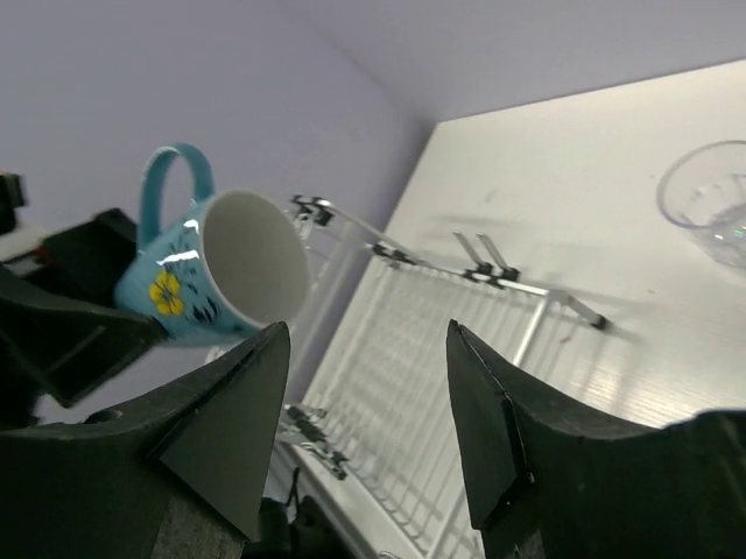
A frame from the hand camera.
the light blue mug width estimate = 107 mm
the dish rack observed depth = 704 mm
the dish rack located at (371, 424) → the light blue mug located at (224, 274) length = 506 mm
